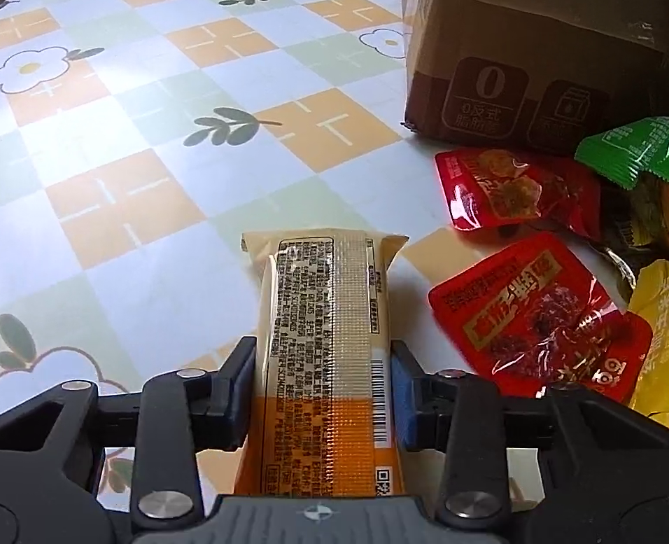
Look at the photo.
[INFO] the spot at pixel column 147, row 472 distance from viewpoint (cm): 7.0
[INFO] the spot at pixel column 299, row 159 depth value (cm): 24.6
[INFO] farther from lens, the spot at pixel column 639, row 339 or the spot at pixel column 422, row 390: spot at pixel column 639, row 339
